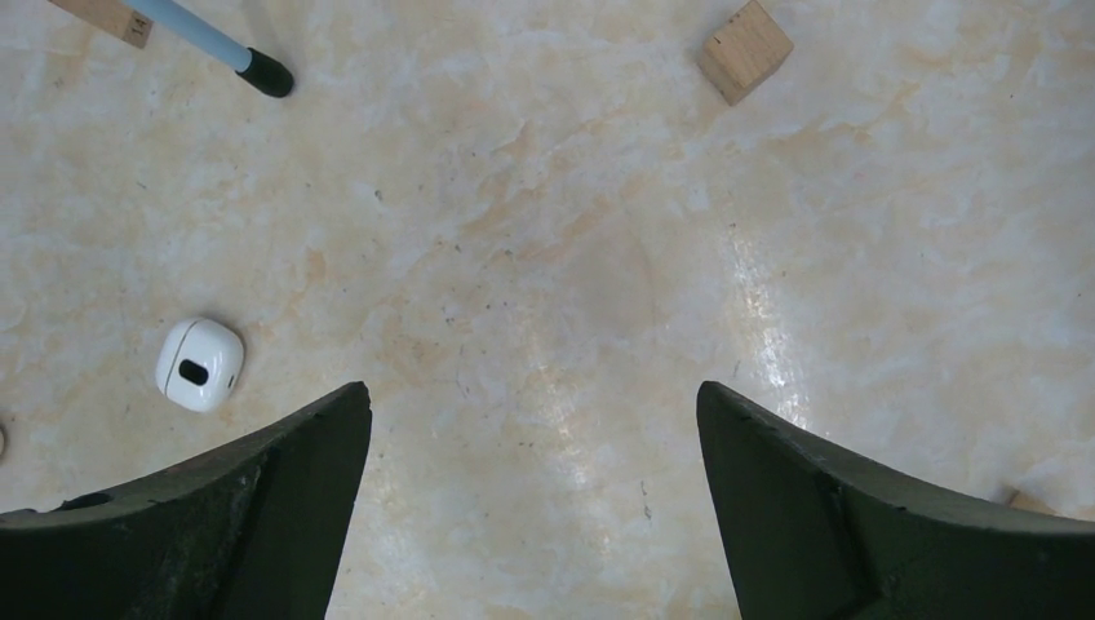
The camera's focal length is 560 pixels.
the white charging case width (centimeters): 4.5
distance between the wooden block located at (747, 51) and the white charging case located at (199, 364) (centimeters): 34.1
